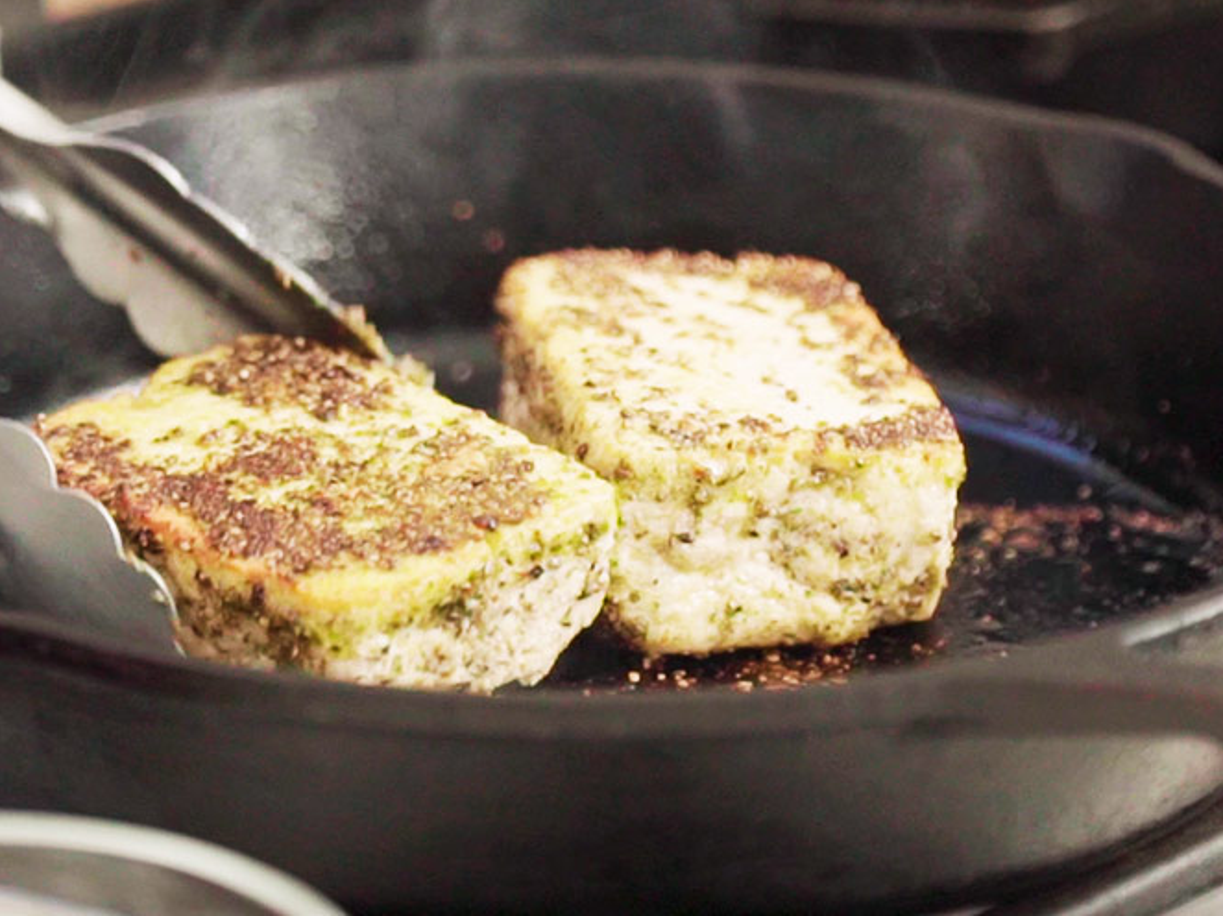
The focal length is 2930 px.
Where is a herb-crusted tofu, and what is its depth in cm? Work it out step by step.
Position in the image: (346, 519)
Edge pixels: (39, 423), (601, 593)
Apparent size = sqrt((601 - 39)^2 + (593 - 423)^2) = 587 px
Real size: about 10.3 cm
Distance = focal length * real size / apparent size = 2930 * 10.3 / 587 = 51.4 cm
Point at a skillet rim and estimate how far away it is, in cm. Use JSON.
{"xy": [579, 704], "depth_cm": 41.3}
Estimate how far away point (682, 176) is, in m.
0.70
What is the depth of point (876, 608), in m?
0.55
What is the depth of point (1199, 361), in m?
0.63
